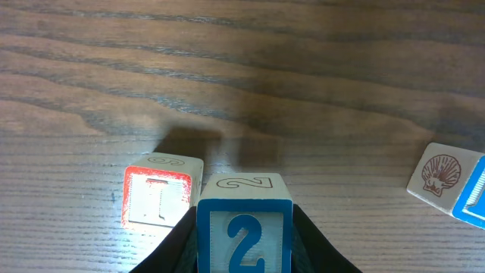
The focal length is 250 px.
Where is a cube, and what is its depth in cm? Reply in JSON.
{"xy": [245, 207], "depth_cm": 7.6}
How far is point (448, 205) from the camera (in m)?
0.106
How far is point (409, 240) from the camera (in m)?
0.138
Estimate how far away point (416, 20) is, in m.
0.123
